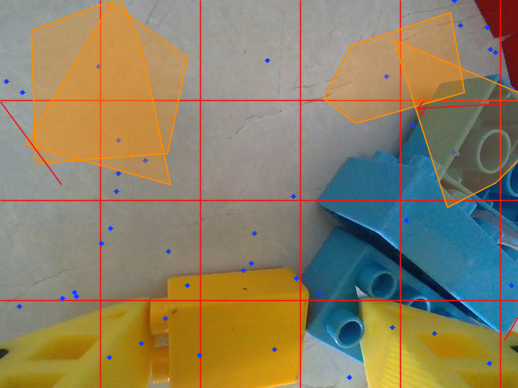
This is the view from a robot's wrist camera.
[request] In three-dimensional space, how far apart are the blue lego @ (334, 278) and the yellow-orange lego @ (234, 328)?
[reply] The direct distance between the blue lego @ (334, 278) and the yellow-orange lego @ (234, 328) works out to 33 millimeters.
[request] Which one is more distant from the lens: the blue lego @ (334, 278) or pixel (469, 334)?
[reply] Depth comparison of the blue lego @ (334, 278) and pixel (469, 334): the farther is the blue lego @ (334, 278).
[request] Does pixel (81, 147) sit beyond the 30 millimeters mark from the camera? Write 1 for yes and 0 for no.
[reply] 1
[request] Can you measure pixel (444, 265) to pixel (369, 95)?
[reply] Between pixel (444, 265) and pixel (369, 95), the distance is 55 millimeters.
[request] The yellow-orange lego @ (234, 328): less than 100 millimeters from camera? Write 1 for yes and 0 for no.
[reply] 1
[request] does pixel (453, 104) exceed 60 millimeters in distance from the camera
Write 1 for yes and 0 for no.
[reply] 1
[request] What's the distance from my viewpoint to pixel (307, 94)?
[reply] Looking through the camera, pixel (307, 94) is about 96 millimeters away.
